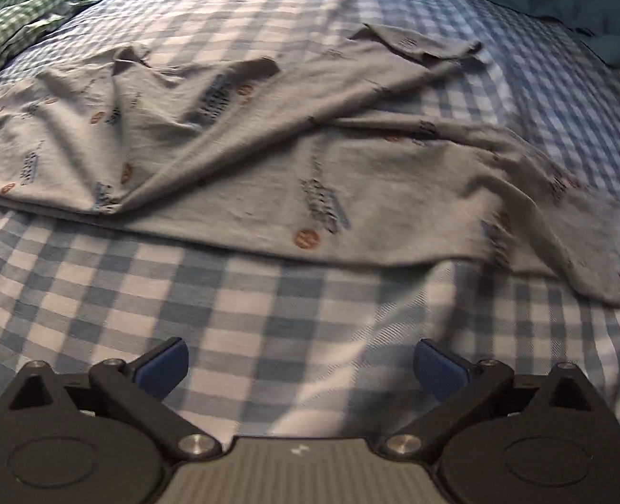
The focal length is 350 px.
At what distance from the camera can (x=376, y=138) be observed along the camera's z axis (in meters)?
0.268

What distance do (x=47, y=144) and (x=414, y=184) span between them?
34.4cm

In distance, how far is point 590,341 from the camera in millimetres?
183

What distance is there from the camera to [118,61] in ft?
0.895

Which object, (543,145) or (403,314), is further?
(543,145)

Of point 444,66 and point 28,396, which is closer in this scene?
point 28,396

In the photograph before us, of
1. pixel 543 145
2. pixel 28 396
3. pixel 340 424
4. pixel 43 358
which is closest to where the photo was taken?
pixel 28 396

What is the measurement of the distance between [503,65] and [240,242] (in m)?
0.357

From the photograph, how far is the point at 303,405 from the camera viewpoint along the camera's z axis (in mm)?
159

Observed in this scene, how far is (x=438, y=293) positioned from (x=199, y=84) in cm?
26.6

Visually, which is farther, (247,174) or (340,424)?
(247,174)

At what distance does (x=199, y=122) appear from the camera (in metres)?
0.274

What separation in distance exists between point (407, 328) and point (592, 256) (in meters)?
0.190

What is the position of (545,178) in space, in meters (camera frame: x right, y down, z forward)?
(0.195, -0.061, 0.240)

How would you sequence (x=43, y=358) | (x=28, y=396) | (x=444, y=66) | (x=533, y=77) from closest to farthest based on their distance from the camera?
(x=28, y=396), (x=43, y=358), (x=444, y=66), (x=533, y=77)

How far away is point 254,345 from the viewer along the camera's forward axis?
18.7cm

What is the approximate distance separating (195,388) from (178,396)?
1.0cm

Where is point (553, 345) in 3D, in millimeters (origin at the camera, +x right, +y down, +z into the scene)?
(158, 60, 183)

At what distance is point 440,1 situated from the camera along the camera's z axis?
18.99 inches

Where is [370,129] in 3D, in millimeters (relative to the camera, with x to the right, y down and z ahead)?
(50, -100, 274)

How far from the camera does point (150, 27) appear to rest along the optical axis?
1.353 ft

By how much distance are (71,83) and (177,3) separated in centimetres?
29.0

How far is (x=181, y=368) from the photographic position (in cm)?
11.5
